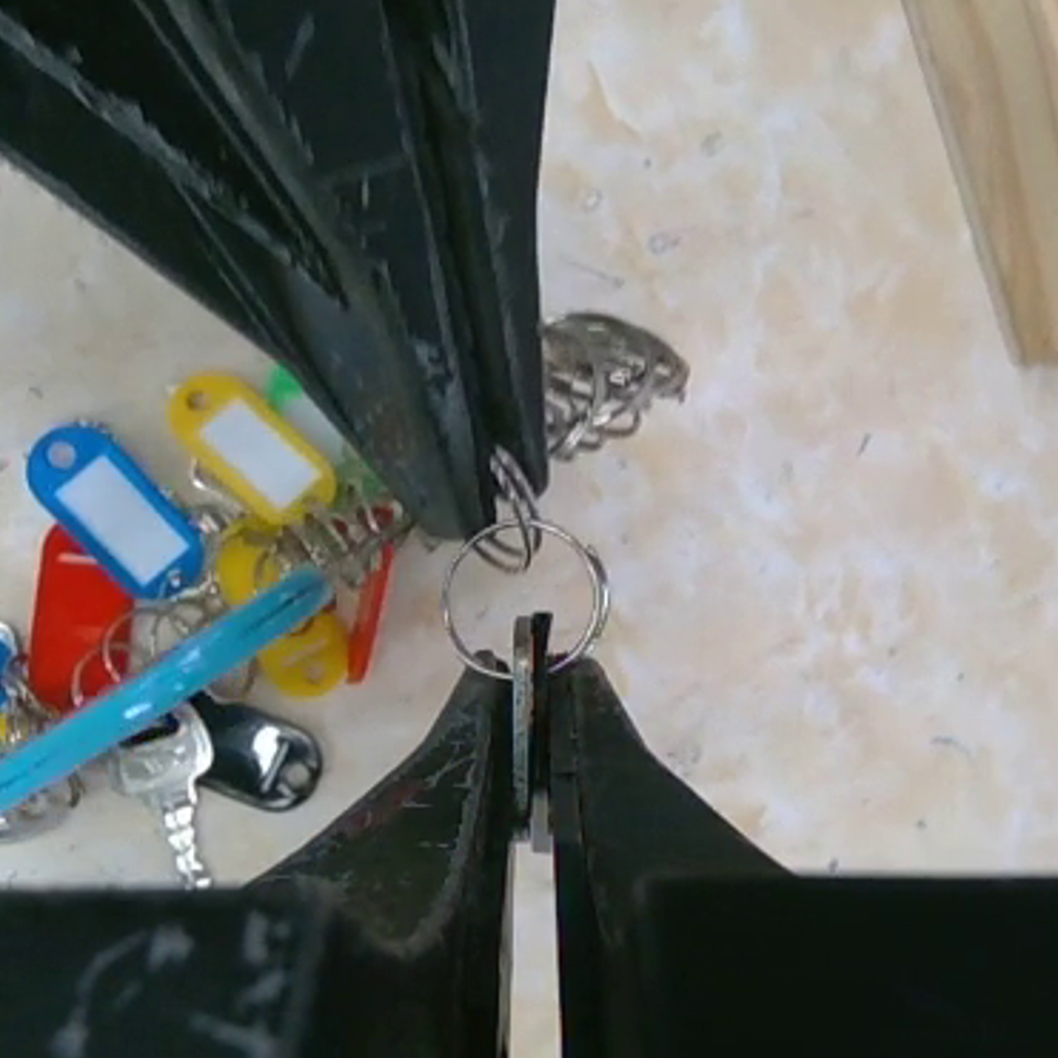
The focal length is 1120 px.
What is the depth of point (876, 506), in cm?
35.9
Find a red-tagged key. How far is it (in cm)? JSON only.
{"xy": [78, 605], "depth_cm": 26.5}
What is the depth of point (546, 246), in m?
0.322
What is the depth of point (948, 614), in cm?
36.7
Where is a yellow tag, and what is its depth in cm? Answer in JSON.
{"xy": [223, 426], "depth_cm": 27.6}
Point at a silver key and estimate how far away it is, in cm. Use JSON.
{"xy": [161, 768], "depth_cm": 27.3}
